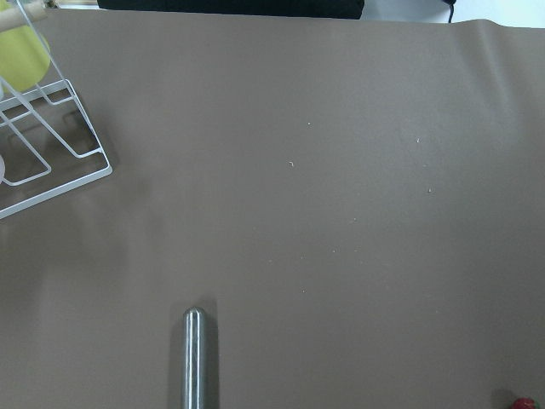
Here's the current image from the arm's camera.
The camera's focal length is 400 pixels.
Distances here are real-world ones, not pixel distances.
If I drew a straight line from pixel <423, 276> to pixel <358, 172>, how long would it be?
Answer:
~146 millimetres
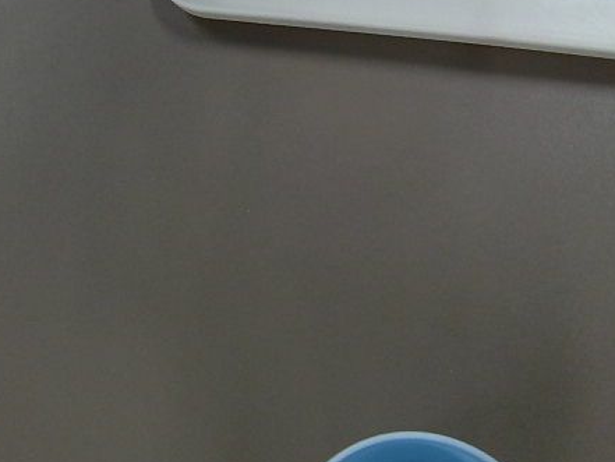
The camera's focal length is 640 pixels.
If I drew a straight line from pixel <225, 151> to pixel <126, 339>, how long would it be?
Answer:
~95 millimetres
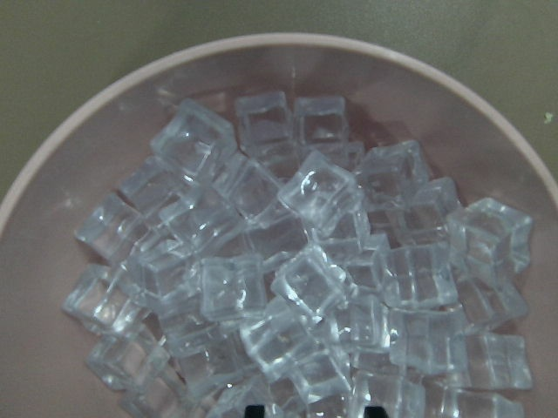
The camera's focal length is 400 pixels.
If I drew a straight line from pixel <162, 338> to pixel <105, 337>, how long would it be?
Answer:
~23 millimetres
